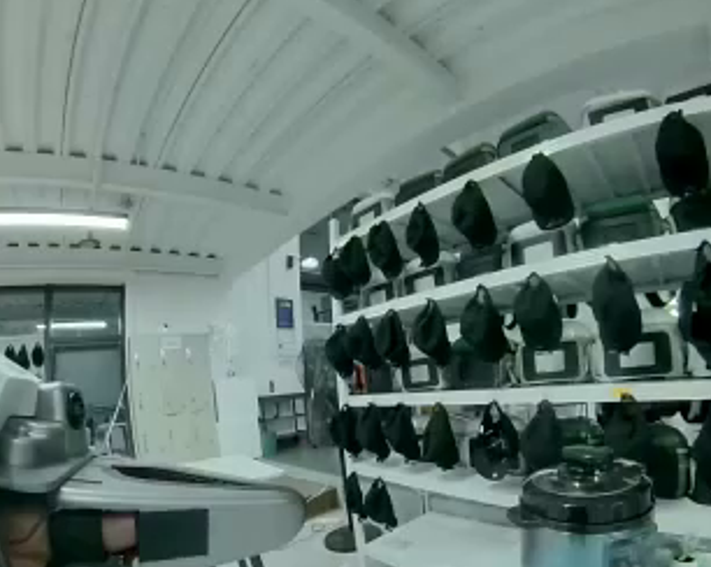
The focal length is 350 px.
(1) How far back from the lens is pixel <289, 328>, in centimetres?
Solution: 542.2 centimetres
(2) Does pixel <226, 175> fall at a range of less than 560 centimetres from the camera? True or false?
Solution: True
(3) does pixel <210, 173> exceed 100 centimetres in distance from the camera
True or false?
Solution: True
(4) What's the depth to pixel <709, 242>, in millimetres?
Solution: 663 millimetres
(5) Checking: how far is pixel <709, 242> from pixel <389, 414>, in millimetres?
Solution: 1348 millimetres
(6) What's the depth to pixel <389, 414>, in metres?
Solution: 1.476 metres
